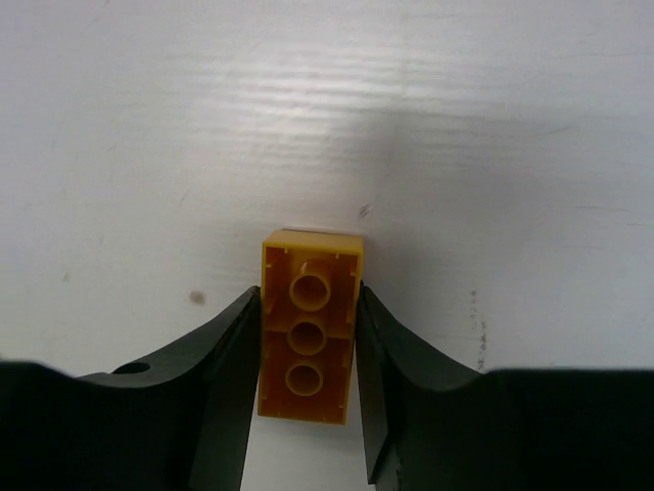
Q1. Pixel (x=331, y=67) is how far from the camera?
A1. Somewhere near 13.2 cm.

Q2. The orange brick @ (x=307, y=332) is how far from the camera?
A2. Somewhere near 13.4 cm.

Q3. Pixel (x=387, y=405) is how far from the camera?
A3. Somewhere near 6.9 cm.

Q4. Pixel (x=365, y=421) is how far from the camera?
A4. Somewhere near 10.3 cm.

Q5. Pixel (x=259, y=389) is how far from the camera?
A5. Somewhere near 13.6 cm.

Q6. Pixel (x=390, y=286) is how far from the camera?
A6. Somewhere near 14.8 cm.

